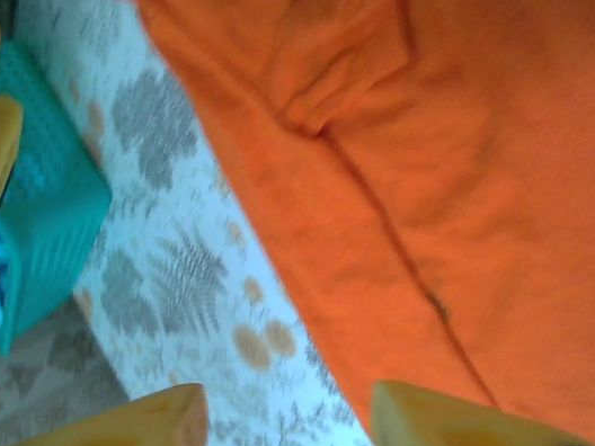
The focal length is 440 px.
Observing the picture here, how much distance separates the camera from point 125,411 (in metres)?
0.074

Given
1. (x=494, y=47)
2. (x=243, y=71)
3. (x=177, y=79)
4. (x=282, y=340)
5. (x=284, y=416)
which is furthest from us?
(x=284, y=416)

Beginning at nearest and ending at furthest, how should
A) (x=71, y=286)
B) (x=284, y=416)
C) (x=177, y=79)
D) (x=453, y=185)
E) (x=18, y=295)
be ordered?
(x=453, y=185)
(x=177, y=79)
(x=284, y=416)
(x=18, y=295)
(x=71, y=286)

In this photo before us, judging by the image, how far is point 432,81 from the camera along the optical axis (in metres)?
0.176

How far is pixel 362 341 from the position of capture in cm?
25.1

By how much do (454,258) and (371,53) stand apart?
0.314 feet

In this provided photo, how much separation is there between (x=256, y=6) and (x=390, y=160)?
0.331ft

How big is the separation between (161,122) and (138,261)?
6.50 inches

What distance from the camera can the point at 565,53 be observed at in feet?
0.475

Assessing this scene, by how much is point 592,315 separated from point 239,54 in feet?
0.659

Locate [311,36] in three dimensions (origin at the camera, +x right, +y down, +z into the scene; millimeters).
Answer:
(6, -84, 201)

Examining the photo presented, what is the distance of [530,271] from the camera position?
0.177 m

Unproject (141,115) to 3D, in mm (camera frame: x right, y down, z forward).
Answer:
(-118, -81, 331)

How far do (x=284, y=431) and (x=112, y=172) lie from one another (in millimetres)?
271

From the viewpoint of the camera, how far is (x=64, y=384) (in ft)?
2.069

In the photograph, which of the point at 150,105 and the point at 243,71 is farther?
the point at 150,105

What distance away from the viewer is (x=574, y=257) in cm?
16.4

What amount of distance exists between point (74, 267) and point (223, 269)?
10.30 inches

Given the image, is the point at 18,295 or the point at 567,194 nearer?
the point at 567,194

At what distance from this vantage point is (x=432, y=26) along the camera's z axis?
170 mm

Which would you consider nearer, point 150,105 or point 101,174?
point 150,105

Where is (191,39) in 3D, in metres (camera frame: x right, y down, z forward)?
(-0.060, -0.103, 0.247)

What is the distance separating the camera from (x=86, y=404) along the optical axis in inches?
25.08
